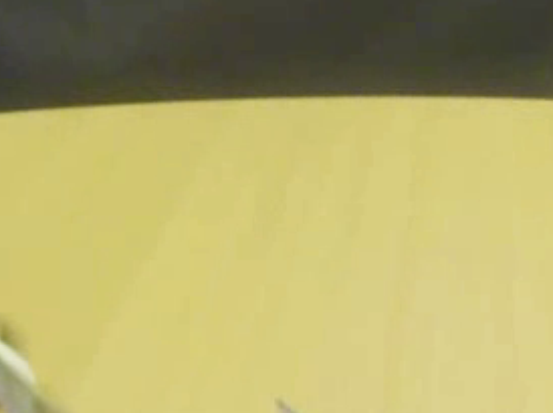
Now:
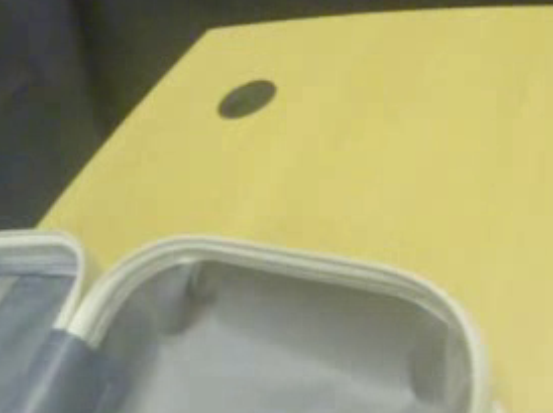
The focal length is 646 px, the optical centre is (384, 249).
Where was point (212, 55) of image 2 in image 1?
out of view
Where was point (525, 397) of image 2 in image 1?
[25, 349]
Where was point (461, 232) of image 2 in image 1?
[22, 252]
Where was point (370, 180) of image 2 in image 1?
out of view
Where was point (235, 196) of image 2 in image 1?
out of view
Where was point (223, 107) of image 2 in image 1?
out of view
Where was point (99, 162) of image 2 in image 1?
out of view
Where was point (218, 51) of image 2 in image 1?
out of view
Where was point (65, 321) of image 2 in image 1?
out of view
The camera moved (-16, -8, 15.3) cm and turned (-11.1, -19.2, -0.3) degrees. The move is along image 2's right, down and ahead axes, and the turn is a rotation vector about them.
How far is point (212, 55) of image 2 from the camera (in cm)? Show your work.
Match in image 1: out of view, so can't triangulate
Estimated depth ≈ 60.7 cm
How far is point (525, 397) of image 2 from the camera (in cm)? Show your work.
Match in image 1: (25, 349)
Lens distortion: too large to triangulate
Estimated depth ≈ 27.7 cm
